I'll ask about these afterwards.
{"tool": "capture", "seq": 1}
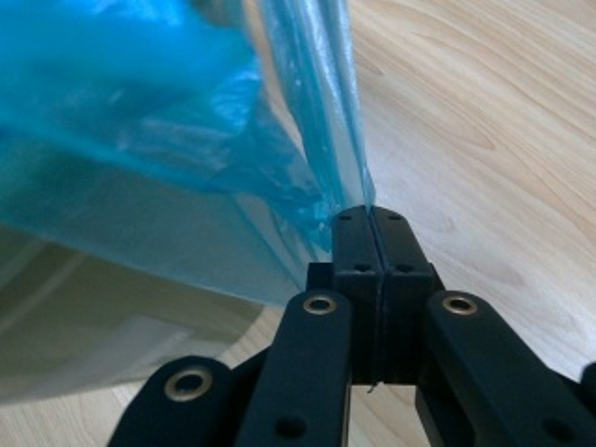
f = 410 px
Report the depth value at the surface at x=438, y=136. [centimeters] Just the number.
27.0

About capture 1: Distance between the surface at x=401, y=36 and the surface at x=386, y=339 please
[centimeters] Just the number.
29.2

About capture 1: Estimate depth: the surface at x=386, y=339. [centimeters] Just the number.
8.0

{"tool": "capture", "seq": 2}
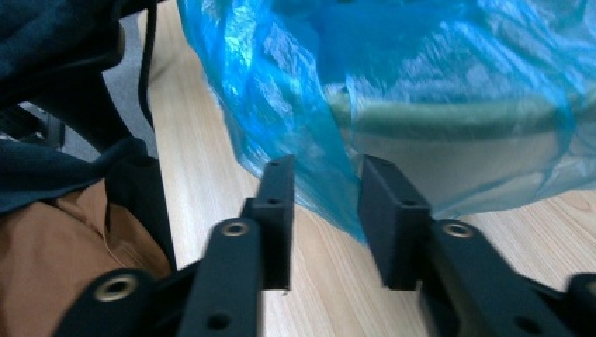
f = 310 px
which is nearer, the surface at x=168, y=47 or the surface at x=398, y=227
surface at x=398, y=227

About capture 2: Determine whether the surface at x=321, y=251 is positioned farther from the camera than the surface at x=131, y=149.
No.

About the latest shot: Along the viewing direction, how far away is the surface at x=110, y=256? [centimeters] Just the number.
29.5

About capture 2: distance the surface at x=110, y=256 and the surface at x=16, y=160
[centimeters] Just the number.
17.5

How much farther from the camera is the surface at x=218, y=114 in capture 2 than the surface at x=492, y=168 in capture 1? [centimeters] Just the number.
11.2

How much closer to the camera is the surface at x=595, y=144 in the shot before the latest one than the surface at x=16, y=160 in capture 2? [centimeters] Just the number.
9.6

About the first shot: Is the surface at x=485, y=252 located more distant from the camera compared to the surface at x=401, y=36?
No.

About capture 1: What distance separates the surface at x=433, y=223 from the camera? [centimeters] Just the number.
24.7

